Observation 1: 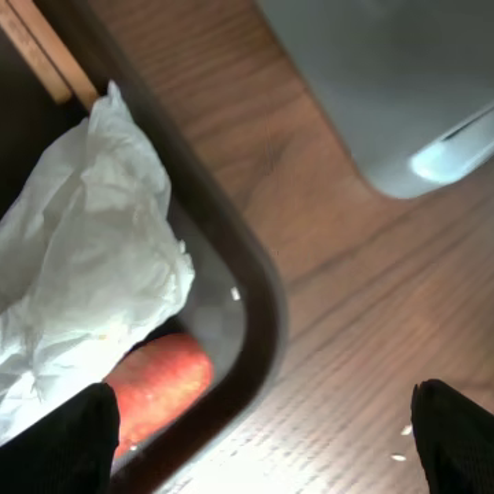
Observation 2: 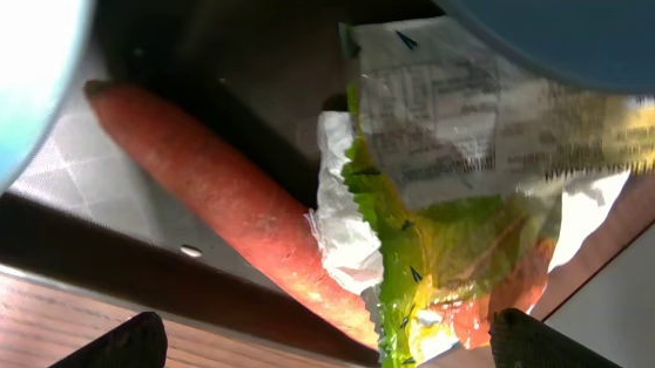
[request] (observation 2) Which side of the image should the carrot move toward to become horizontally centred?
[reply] right
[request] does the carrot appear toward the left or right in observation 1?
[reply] left
